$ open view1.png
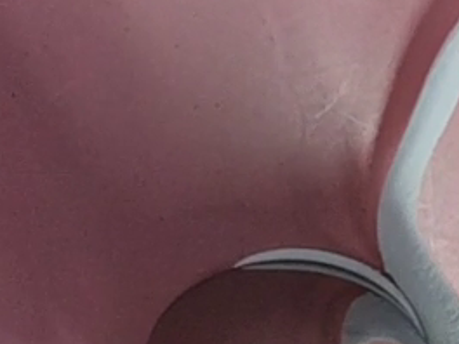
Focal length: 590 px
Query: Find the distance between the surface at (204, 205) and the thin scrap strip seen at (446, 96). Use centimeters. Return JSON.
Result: {"estimate_cm": 4.7}
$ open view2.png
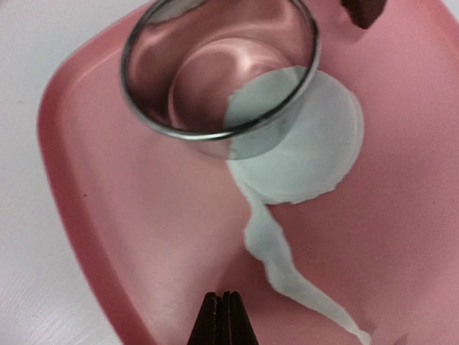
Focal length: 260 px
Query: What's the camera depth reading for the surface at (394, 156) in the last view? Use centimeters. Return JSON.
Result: {"estimate_cm": 9.4}
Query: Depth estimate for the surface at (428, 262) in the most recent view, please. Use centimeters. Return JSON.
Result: {"estimate_cm": 8.8}
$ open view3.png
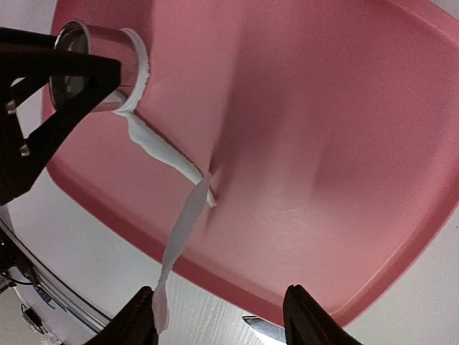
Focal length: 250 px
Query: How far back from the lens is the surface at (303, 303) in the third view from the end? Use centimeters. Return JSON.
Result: {"estimate_cm": 9.5}
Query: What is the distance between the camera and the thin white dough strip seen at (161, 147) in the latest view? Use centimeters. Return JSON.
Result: {"estimate_cm": 15.6}
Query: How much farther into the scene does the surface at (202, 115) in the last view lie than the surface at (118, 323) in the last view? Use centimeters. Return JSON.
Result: {"estimate_cm": 7.7}
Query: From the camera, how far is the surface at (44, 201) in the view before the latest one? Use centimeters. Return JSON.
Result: {"estimate_cm": 11.1}
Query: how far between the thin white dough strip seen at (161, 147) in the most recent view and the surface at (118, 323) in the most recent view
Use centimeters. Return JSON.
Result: {"estimate_cm": 11.3}
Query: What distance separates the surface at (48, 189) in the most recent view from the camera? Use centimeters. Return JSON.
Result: {"estimate_cm": 24.2}
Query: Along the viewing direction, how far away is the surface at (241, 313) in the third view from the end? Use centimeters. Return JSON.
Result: {"estimate_cm": 9.3}
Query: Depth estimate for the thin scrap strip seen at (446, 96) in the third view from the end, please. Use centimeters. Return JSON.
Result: {"estimate_cm": 9.9}
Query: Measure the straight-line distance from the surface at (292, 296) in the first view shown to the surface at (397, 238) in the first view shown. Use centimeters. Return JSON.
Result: {"estimate_cm": 2.4}
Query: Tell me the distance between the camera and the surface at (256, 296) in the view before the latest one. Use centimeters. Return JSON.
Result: {"estimate_cm": 9.5}
